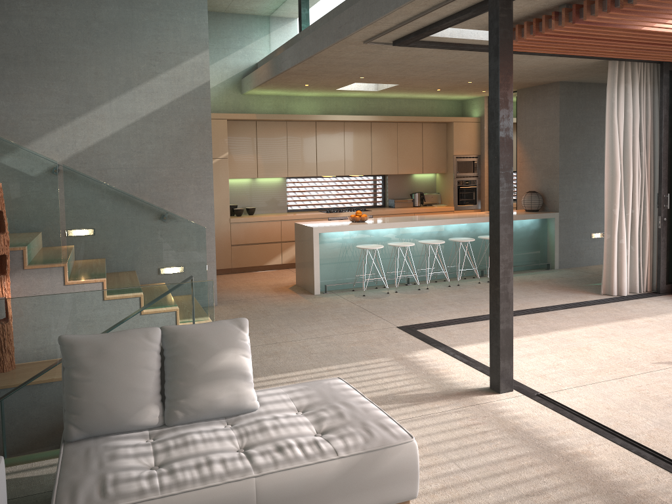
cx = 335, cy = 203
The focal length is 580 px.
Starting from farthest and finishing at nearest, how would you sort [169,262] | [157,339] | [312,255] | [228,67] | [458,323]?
1. [228,67]
2. [312,255]
3. [458,323]
4. [169,262]
5. [157,339]

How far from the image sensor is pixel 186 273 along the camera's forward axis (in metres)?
5.75

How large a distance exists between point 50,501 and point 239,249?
21.1 ft

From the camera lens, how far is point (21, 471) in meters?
3.29

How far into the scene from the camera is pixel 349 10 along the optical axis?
5.52m

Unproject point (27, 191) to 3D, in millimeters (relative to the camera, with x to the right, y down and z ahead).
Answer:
(-2760, -108, 5194)

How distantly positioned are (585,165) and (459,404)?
6423 mm

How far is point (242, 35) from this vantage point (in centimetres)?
982

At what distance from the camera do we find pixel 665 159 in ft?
23.8

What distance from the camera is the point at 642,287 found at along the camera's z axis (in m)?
7.47

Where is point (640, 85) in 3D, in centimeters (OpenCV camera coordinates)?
(384, -149, 732)

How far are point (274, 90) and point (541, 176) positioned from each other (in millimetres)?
4580

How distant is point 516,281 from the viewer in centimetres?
829

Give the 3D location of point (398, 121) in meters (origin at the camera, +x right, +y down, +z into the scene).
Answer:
(1.12, -1.47, 10.48)

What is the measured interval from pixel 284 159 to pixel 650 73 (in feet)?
18.1

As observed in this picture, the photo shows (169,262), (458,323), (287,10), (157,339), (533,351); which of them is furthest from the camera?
(287,10)

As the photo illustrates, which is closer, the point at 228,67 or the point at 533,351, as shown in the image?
the point at 533,351

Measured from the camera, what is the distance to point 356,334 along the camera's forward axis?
19.2ft

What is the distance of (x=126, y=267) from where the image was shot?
5.54m

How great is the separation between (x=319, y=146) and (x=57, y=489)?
26.2ft

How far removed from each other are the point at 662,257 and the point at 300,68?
517cm

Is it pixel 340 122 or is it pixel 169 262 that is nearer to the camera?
pixel 169 262

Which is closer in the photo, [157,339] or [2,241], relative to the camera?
[157,339]
